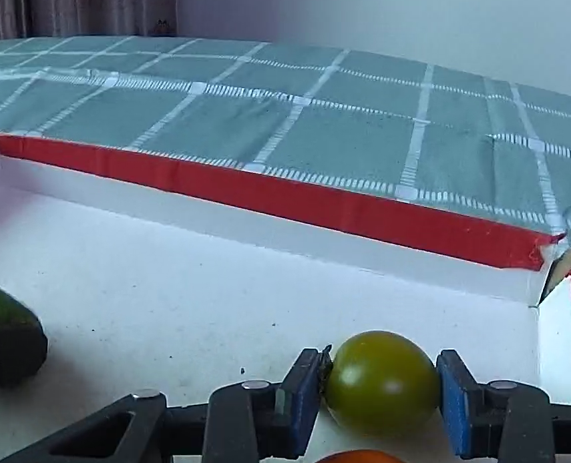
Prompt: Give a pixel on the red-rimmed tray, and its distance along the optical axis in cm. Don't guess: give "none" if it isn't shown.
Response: x=277, y=201, 22 centimetres

